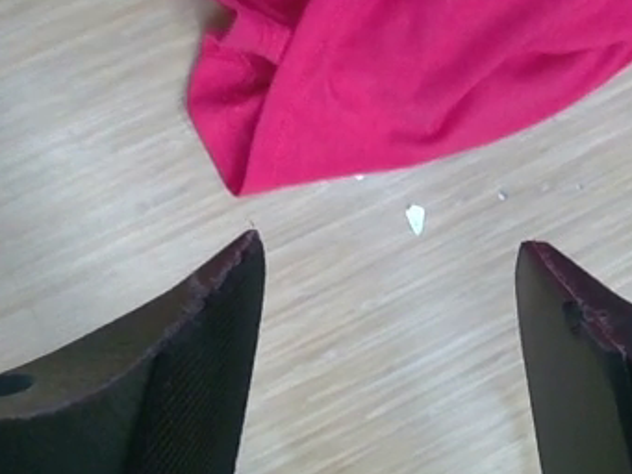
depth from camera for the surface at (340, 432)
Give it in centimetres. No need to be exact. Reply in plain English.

Somewhere near 42 cm.

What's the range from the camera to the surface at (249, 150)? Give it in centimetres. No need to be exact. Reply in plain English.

Estimated at 32 cm.

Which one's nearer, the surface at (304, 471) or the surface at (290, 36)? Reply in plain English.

Closer: the surface at (290, 36)

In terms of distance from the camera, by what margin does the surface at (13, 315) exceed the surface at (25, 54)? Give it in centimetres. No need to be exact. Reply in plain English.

Around 5 cm, I think.

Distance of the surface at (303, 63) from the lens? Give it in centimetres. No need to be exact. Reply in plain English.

Roughly 31 cm.

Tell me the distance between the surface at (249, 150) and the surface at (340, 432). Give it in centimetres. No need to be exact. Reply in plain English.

18 cm

